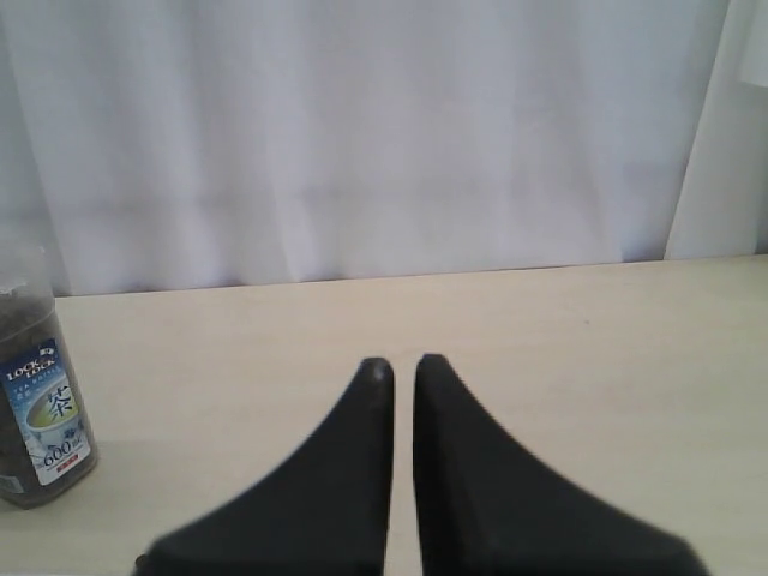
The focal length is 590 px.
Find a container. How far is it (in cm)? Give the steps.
Pixel: (49, 453)
Endpoints: (48, 281), (48, 501)
Apparent span = 501 − 281 = 220 px
Physical span ≈ 15.3 cm
Depth = focal length × physical span ÷ apparent span = 590 × 15.3 ÷ 220 = 41.0 cm
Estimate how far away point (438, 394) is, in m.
0.096
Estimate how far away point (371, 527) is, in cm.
5.8
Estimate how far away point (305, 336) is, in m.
0.601
